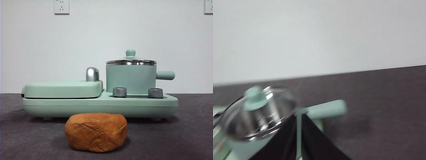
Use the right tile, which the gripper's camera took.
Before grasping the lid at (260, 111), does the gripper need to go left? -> yes
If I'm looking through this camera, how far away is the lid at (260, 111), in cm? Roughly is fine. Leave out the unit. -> 39
